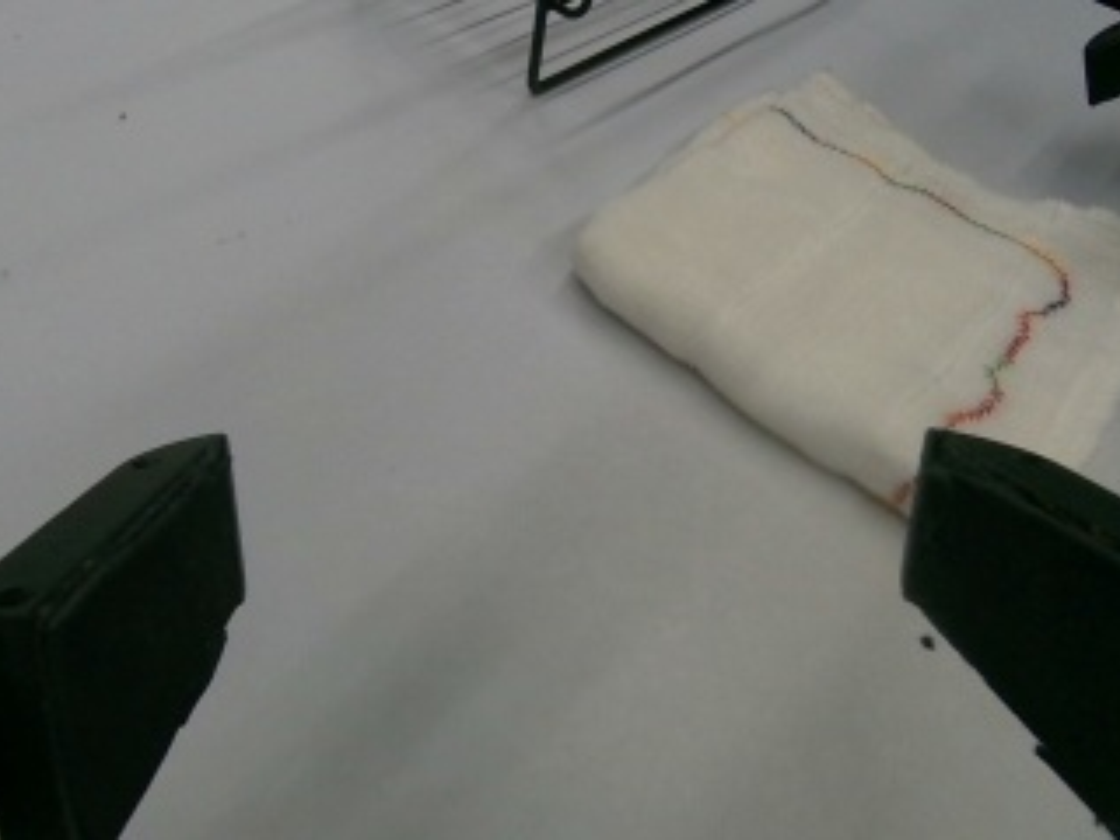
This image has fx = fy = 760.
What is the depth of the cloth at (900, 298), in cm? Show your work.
Physical size ≈ 13.7 cm
Edges: (676, 160), (1105, 425)
Size in the image = √((1105 − 676)² + (425 − 160)²) = 504 px
Depth = focal length × physical size / size in the image = 760 × 13.7 / 504 = 20.7 cm
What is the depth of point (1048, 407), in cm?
19.7
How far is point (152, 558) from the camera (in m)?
0.07
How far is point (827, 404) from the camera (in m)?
0.19
